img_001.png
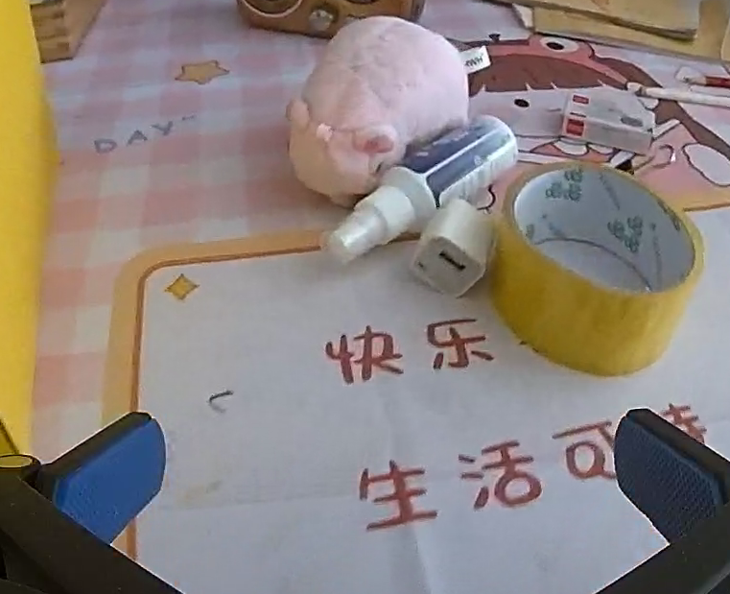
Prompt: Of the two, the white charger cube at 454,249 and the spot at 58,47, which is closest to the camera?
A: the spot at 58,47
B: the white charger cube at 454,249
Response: B: the white charger cube at 454,249

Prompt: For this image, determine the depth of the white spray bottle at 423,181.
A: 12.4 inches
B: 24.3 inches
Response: A: 12.4 inches

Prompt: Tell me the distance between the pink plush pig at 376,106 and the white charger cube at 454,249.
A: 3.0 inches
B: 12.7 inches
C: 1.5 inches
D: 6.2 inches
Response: A: 3.0 inches

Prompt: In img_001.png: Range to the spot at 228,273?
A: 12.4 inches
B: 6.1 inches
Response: A: 12.4 inches

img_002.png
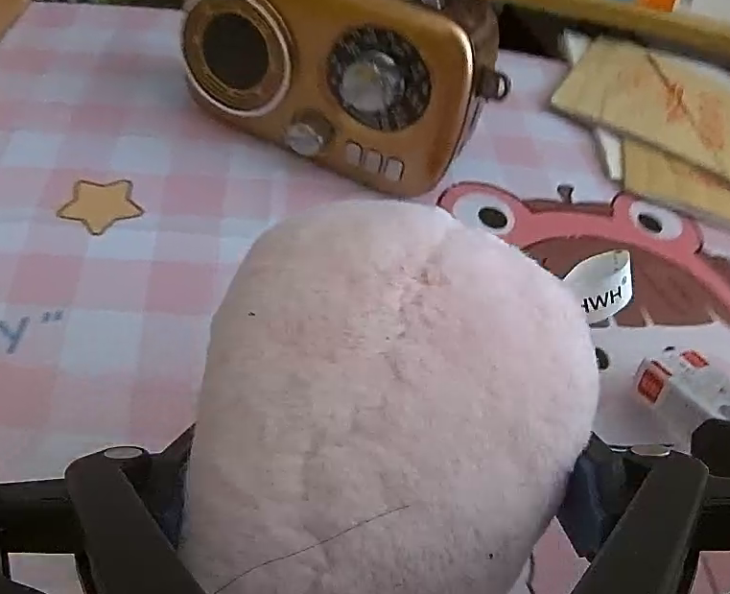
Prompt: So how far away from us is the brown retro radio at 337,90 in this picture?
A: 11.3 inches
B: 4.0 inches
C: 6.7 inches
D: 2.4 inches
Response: A: 11.3 inches

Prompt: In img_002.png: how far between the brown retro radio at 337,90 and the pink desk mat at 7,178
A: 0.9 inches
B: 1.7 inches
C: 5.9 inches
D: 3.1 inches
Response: C: 5.9 inches

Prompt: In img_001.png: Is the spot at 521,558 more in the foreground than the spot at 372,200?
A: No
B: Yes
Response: B: Yes

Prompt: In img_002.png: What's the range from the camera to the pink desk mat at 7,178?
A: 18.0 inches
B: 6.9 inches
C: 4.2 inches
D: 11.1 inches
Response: D: 11.1 inches

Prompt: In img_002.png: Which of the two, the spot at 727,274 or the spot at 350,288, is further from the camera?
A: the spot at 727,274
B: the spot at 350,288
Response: A: the spot at 727,274

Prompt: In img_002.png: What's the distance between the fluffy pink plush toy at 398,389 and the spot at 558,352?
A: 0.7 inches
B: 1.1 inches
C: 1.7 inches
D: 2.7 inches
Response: B: 1.1 inches

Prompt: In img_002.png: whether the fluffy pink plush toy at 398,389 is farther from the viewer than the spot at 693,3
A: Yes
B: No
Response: B: No

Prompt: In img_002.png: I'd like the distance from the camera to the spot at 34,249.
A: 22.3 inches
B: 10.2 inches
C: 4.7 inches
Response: B: 10.2 inches

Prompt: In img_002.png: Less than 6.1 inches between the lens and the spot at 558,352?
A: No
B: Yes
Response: B: Yes

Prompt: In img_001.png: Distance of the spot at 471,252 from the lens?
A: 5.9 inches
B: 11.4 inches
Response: B: 11.4 inches

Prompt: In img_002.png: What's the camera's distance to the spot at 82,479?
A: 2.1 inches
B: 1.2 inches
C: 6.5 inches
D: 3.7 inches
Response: D: 3.7 inches

